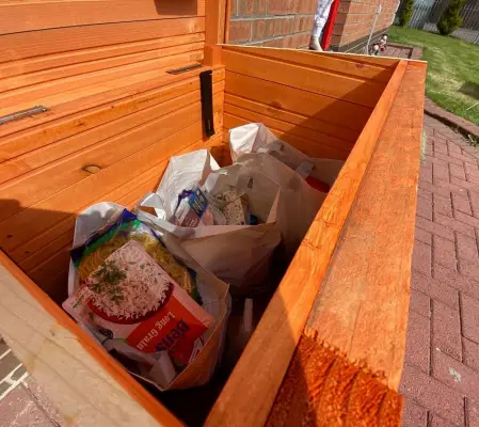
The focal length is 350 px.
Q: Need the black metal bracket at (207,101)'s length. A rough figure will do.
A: Roughly 21 centimeters
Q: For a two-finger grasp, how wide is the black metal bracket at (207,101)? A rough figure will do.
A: Roughly 3 centimeters
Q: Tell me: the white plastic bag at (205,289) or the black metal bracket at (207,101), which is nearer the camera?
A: The white plastic bag
